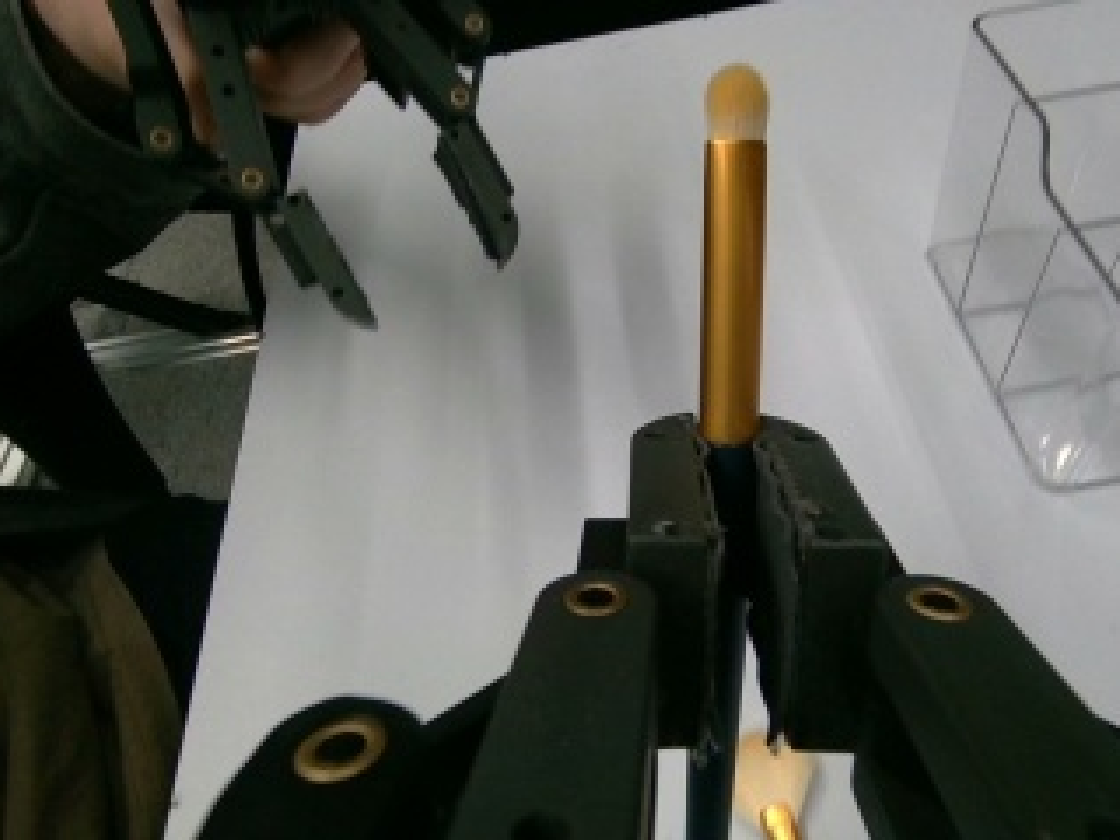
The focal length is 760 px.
Operator: Does the gold ferrule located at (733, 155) come after or before the image centre in a right-to-left scan?
Robot: Before.
Operator: Rotate the picture 90 degrees clockwise: which edge, top or bottom, is the gold ferrule now closer to?
Robot: Bottom.
